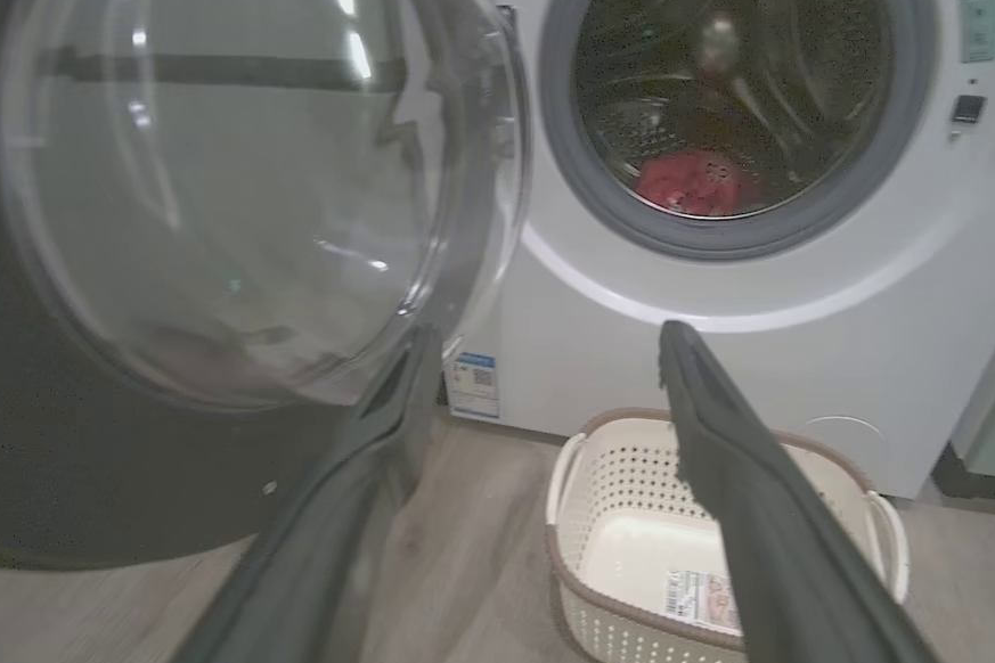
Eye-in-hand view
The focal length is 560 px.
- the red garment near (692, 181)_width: 0.065 m
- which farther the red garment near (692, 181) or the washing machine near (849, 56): the red garment
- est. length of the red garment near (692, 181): 0.102 m
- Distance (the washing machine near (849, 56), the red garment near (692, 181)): 0.170 m
